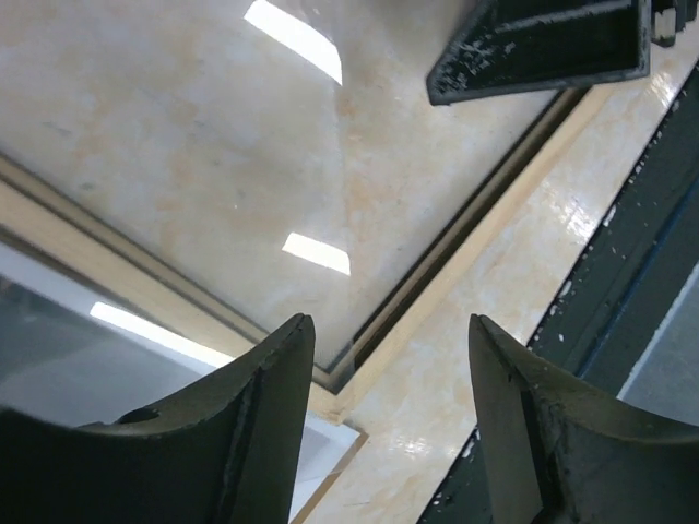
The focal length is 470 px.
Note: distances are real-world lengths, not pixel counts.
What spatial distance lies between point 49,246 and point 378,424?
0.216m

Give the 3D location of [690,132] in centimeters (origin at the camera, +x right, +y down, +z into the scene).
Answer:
(26.3, -10.0, 33.9)

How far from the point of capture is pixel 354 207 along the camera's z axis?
0.272 m

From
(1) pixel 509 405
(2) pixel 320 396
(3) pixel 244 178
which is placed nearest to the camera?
(1) pixel 509 405

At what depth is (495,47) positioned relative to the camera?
17.1 cm

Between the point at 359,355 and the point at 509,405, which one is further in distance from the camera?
the point at 359,355

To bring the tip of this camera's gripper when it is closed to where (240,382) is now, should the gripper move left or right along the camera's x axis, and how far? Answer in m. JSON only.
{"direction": "left", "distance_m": 0.033}

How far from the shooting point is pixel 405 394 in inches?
12.57

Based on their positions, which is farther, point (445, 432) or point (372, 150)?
point (445, 432)

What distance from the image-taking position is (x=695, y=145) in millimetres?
344

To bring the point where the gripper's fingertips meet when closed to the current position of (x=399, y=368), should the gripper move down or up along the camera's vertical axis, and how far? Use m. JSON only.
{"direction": "down", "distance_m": 0.051}

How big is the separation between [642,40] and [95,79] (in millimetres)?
220

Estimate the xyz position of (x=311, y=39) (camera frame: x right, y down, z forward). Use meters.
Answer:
(-0.019, -0.112, 0.240)

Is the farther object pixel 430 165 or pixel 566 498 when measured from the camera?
pixel 430 165

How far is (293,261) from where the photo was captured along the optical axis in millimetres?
269

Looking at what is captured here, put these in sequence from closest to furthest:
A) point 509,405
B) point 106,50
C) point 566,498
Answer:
point 566,498 → point 509,405 → point 106,50

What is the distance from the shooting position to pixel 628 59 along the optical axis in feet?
0.499

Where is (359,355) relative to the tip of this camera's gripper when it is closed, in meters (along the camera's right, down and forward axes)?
(-0.006, 0.037, 0.139)

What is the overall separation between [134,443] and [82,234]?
0.195 metres

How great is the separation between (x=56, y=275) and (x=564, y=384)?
0.226 meters

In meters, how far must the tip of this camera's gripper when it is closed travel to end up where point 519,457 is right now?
0.067

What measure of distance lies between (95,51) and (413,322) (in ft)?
0.682

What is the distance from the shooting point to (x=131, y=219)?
0.236m

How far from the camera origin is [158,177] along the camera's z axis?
0.772 ft

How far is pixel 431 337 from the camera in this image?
0.314 m

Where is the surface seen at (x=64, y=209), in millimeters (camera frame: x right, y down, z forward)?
(-126, -24, 221)

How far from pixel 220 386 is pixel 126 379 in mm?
190
